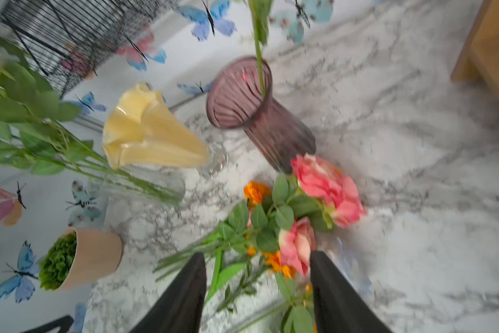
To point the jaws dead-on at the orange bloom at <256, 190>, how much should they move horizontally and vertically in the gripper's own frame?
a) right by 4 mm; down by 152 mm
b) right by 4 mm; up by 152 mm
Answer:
a
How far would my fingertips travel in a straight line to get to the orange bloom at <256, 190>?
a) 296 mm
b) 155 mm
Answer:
a
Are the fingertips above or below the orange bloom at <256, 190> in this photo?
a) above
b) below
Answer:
b
